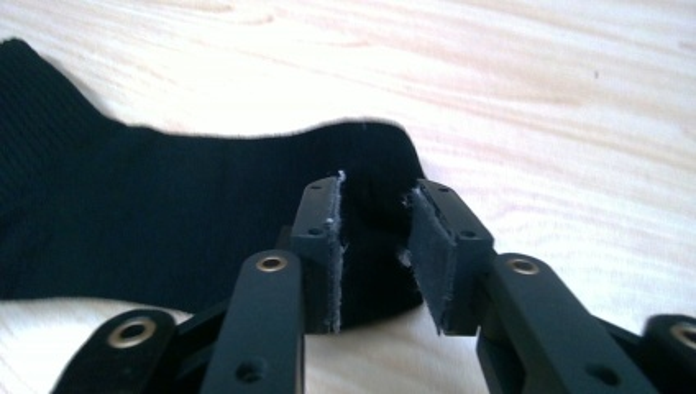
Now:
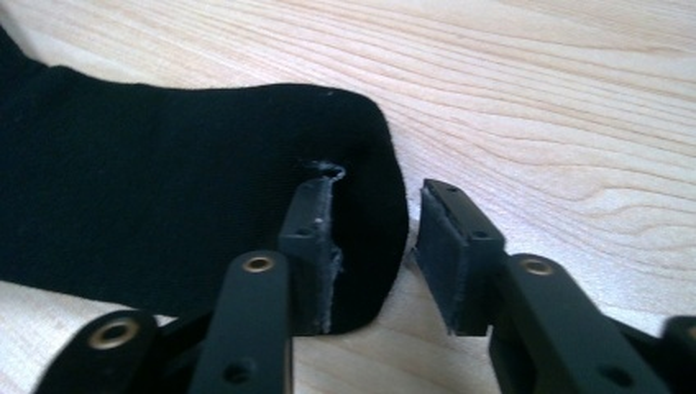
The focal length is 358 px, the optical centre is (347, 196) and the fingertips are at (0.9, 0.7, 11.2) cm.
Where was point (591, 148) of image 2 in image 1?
[504, 179]
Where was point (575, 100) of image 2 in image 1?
[495, 140]
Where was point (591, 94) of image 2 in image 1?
[508, 135]
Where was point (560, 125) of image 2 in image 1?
[482, 161]
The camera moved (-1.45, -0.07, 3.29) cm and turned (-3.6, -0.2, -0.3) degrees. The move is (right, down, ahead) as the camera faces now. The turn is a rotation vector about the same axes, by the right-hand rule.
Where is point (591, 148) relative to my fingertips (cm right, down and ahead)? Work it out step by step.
In image 1: (504, 179)
Lens distortion: small
Corrected for the turn = (504, 179) rotated by (3.6, 0.2, 0.3) degrees = (506, 157)
Shift in x = 506 - 591 = -85 px
Pixels from centre = 506 - 347 = 159 px
Depth = (focal length * move right - pixels from centre * move ahead) / shift = (358 * (-1.45) - 159 * 3.29) / (-85) = (-519.1 - 523.11) / (-85) = -1042.21 / (-85) = 12.3 cm
Right of the camera = (x - centre x) * depth / focal length = (591 - 347) * 12.3 / 358 = 8.4 cm
Down from the camera = (y - centre y) * depth / focal length = (148 - 196) * 12.3 / 358 = -1.6 cm
Offset = (right, down, depth) - fingertips = (8.4, -1.6, 12.3) - (0.9, 0.7, 11.2) = (7.5, -2.3, 1.1) cm
If I closed now, would that point be between the fingertips? no
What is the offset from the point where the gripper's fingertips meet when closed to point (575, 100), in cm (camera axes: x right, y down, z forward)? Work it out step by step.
In image 1: (495, 140)
Lens distortion: small
Corrected for the turn = (495, 140) rotated by (3.6, 0.2, 0.3) degrees = (499, 117)
Shift in x = 499 - 575 = -76 px
Pixels from centre = 499 - 347 = 152 px
Depth = (focal length * move right - pixels from centre * move ahead) / shift = (358 * (-1.45) - 152 * 3.29) / (-76) = (-519.1 - 500.08) / (-76) = -1019.18 / (-76) = 13.4 cm
Right of the camera = (x - centre x) * depth / focal length = (575 - 347) * 13.4 / 358 = 8.5 cm
Down from the camera = (y - centre y) * depth / focal length = (100 - 196) * 13.4 / 358 = -3.6 cm
Offset = (right, down, depth) - fingertips = (8.5, -3.6, 13.4) - (0.9, 0.7, 11.2) = (7.6, -4.3, 2.2) cm
If I closed now, would that point be between the fingertips? no
